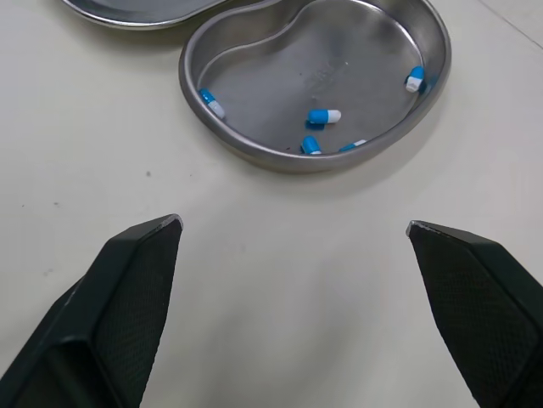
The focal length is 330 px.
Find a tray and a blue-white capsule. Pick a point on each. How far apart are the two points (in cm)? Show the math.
Tray: pixel (276, 59), depth ≈ 20.3 cm
Blue-white capsule: pixel (416, 78), depth ≈ 20.7 cm
Difference in the image plane ≈ 9.0 cm
Depth difference = 20.7 - 20.3 = 0.4 cm
Distance = √(difference in the image plane² + depth difference²) = √(9.0² + 0.4²) = 9.0 cm
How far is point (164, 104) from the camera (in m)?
0.176
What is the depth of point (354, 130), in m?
0.192
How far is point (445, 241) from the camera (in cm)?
8.2
